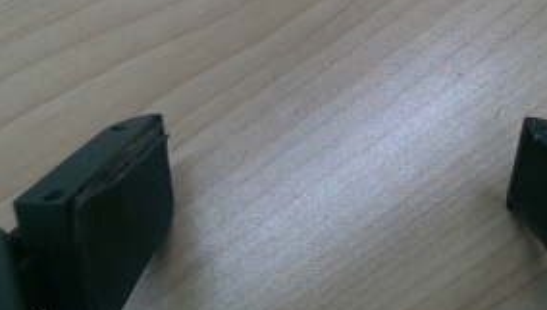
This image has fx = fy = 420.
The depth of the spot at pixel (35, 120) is 11.7 centimeters.
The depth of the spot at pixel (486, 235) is 9.6 centimeters.
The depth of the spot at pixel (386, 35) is 12.1 centimeters.
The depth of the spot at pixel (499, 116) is 10.8 centimeters.
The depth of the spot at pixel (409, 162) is 10.5 centimeters.
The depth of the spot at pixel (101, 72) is 12.2 centimeters.
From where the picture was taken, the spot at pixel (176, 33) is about 12.6 centimeters away.
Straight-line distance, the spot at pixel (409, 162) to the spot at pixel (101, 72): 8.8 centimeters.
